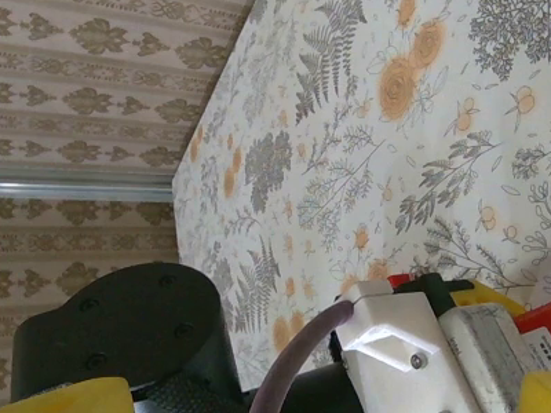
Input: Camera-to-spot at pixel (73, 303) range, in mm?
Output: 192
Input: Measured from the camera, is the spot at pixel (76, 123) farther than the spot at pixel (364, 390)? Reply YES or NO.
Output: YES.
Input: Tell which is farther away: the spot at pixel (97, 253) or the spot at pixel (28, 325).
Output: spot at pixel (97, 253)
Input: Tell me the distance between the spot at pixel (97, 253) and the spot at pixel (299, 203). In mm, please.
Output: 572
Input: how much further back is the spot at pixel (57, 225) compared to the spot at pixel (299, 203)
In mm, please.
Output: 448
Input: what is distance between the spot at pixel (76, 123) and the spot at pixel (28, 325)
In mm, please.
Output: 755
